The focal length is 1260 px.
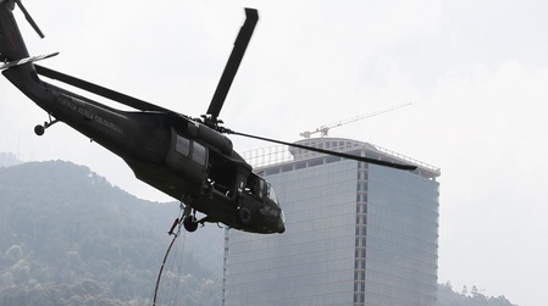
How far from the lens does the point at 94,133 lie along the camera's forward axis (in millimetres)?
33060

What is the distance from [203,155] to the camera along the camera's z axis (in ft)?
114

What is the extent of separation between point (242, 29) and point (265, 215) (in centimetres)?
544

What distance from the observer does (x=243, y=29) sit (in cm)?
3572

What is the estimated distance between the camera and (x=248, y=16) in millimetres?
35733

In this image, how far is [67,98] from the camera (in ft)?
108

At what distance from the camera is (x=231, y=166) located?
35747mm

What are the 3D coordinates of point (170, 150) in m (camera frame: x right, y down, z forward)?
(-2.78, -0.07, 33.86)

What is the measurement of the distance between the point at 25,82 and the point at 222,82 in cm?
585

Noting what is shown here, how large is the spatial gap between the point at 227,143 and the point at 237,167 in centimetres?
83

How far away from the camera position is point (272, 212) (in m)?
37.5

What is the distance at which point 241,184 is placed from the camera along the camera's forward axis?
118 ft

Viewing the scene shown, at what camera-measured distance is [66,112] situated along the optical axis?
32881mm

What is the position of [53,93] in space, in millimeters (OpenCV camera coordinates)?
(-5788, -1567, 33113)

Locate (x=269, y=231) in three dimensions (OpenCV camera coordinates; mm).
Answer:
(-148, 2336, 37785)
